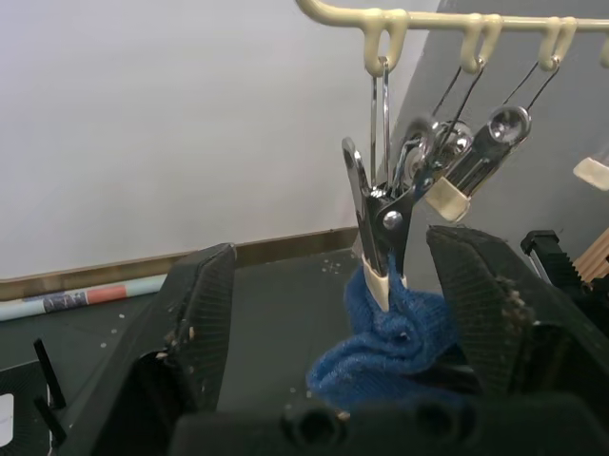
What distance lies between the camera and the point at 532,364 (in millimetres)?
66

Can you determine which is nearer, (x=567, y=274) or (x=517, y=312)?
(x=517, y=312)

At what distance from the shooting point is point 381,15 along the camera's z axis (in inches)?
6.37

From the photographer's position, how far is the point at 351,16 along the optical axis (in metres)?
0.16

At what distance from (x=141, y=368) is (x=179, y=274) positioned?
22 mm

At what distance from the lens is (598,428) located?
0.169 ft

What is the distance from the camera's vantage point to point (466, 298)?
0.269 ft

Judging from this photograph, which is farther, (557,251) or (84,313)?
(84,313)

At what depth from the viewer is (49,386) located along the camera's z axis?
2.719 ft

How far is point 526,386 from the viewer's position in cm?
6.8

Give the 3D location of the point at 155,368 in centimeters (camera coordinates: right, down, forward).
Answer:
(-2.5, 2.4, 6.2)

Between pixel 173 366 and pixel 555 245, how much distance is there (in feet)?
0.53

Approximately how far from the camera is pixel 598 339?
62 millimetres

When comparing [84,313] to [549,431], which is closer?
[549,431]

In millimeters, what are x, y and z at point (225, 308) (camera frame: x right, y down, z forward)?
(-19, 20, 92)

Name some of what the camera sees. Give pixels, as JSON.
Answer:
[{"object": "blue sock", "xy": [382, 332]}]

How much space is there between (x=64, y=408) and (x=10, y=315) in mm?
291
